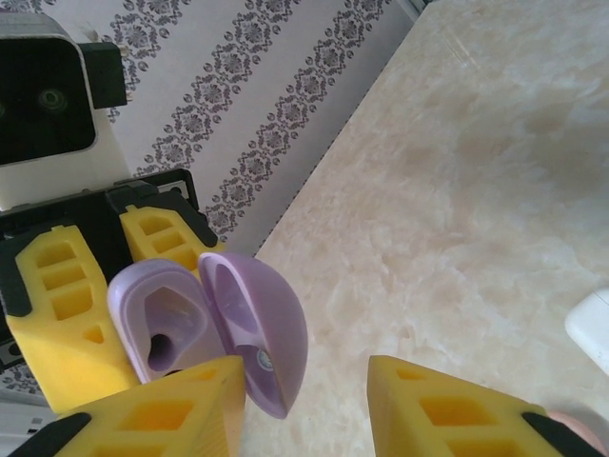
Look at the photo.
- Is the spot at (x=498, y=262) more in the foreground than the spot at (x=55, y=338)? Yes or no?
- no
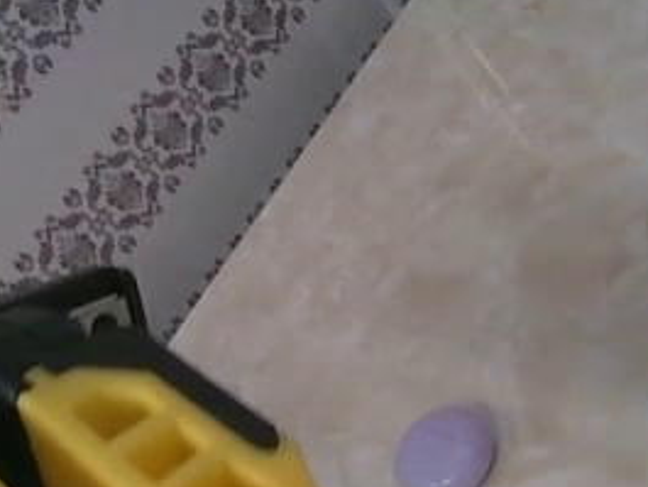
- Is the purple case at (x=446, y=453) more in the foreground than the spot at (x=416, y=223)? Yes or no?
- yes
